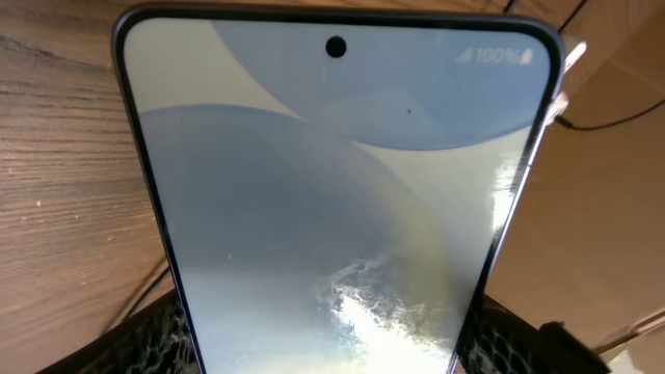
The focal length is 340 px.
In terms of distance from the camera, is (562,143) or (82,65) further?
(562,143)

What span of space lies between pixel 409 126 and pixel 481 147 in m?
0.014

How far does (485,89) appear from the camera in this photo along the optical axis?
58mm

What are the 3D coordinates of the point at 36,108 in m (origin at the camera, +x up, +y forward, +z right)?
(0.029, 0.123, -0.109)

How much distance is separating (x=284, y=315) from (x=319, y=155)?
4.8 cm

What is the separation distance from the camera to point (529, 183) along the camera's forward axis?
81.4 cm

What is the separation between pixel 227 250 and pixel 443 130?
0.177 ft

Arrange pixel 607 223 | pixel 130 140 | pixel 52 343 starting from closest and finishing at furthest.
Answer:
1. pixel 130 140
2. pixel 52 343
3. pixel 607 223

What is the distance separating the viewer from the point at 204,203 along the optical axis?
0.235 feet

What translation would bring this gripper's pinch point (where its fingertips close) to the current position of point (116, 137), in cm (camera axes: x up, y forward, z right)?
(5.6, 5.6, -9.7)

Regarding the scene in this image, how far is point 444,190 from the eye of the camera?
0.068 meters

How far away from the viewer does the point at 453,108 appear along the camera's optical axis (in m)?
0.060

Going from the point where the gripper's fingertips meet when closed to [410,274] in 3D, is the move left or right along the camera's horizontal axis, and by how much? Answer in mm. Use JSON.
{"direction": "right", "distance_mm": 19}

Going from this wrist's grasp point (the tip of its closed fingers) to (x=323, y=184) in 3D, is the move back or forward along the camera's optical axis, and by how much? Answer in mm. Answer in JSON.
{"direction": "back", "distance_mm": 27}

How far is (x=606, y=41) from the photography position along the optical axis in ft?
1.889

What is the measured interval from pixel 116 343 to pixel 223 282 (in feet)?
0.083

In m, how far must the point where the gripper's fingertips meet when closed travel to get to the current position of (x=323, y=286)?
0.015

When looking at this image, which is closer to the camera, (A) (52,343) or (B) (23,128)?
(B) (23,128)

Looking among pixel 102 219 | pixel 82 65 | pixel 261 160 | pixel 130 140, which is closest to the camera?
pixel 261 160

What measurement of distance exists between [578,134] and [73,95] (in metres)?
0.893

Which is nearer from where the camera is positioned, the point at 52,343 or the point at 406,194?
the point at 406,194

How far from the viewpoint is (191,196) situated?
0.071 m

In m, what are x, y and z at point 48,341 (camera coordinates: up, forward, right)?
(-0.105, 0.228, -0.194)

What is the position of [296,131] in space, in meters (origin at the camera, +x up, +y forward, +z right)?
(0.010, 0.063, -0.007)

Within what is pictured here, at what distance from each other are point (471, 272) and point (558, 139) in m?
0.852

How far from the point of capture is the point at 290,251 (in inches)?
3.10

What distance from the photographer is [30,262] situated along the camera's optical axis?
0.563 feet
